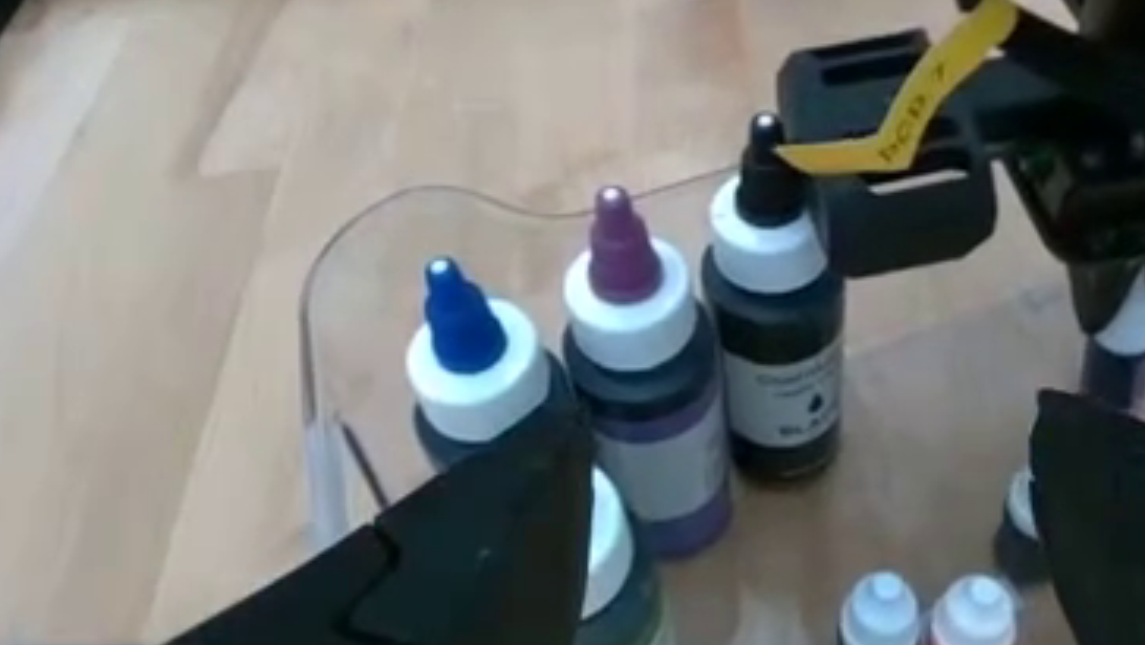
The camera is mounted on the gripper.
**Question:** With image rows numbered from the top starting at zero, is the row number of the small dark bottle near (775,294) smaller than that of the white cap near (879,611)?
**Answer:** yes

**Question:** If the arm must approach the small blue-tipped bottle near (489,379) from the side without crossing over the white cap near (879,611) in the image, should it come from the left or right?
**Answer:** left

**Question:** Which way should the tiny orange bottle near (970,640) slide to reach the farther side edge of the photo, left or right?
**Answer:** left

**Question:** Which is nearer to bumping into the top border of the picture: the small dark bottle near (775,294) or the tiny orange bottle near (970,640)?
**Answer:** the small dark bottle

**Question:** If a cover slid in from the right edge of the image, would the small dark bottle near (775,294) be hidden after or before the tiny orange bottle near (970,640)?
**Answer:** after

**Question:** If you're looking at the small dark-purple food coloring bottle near (643,363) in the image and want to look at the white cap near (879,611) next, which way do you shift your gaze, left or right?
**Answer:** right

